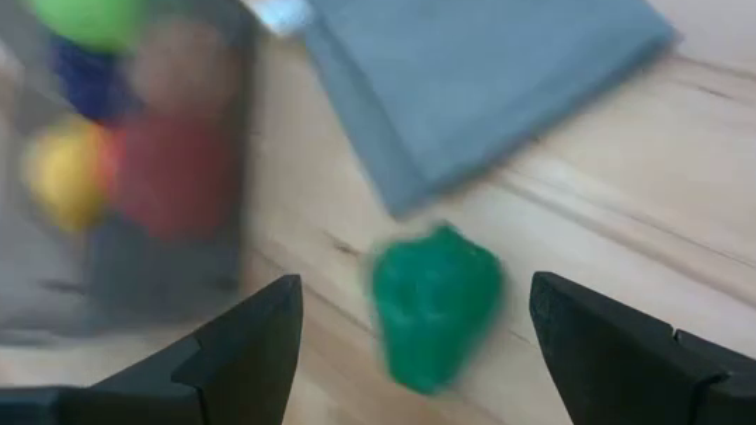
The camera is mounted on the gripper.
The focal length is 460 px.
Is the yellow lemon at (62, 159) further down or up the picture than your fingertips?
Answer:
The yellow lemon at (62, 159) is further up in the picture.
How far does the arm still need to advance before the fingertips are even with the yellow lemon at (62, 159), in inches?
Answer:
5.6 in from the fingertips.
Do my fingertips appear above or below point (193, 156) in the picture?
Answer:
The fingertips appear below point (193, 156) in the picture.
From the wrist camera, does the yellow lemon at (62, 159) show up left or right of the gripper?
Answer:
Hmm, left.
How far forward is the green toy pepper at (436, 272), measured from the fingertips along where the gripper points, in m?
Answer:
Around 0.033 m forward.
